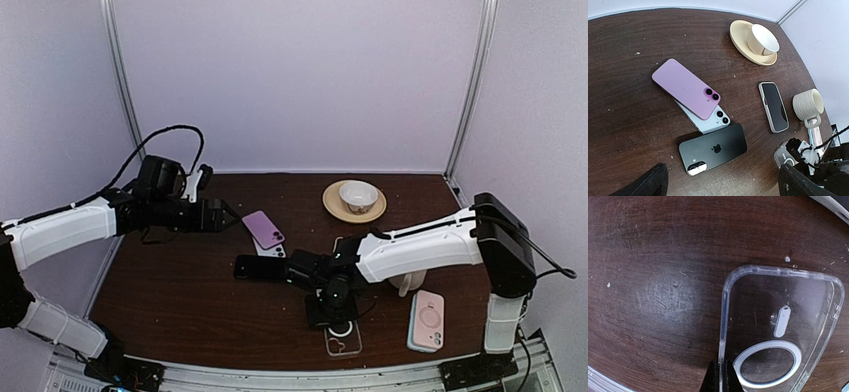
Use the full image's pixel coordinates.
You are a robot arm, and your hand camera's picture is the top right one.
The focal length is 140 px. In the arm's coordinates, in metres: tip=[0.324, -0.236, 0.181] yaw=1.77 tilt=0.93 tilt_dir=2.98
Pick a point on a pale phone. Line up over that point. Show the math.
Pale phone: at (717, 118)
Spot straight below the gripper: (684, 164)
Error right in the image ≈ 0.064 m
Error up in the image ≈ 0.097 m
Image right, in the arm's axes = (cos(yaw), sin(yaw)) = (cos(1.77), sin(1.77)) = (-0.198, 0.980)
Image up, in the arm's axes = (-sin(yaw), cos(yaw)) = (-0.980, -0.198)
Move = error right * image right + error up * image up = 0.064 * (-0.198, 0.980) + 0.097 * (-0.980, -0.198) = (-0.108, 0.044) m
Goal = tip + move = (0.324, -0.236) + (-0.108, 0.044) = (0.216, -0.192) m
Distance to move = sqrt((-0.108)^2 + 0.044^2) = 0.117 m
Lined up before moving (within 0.02 m)? 0.117 >= 0.02, so no
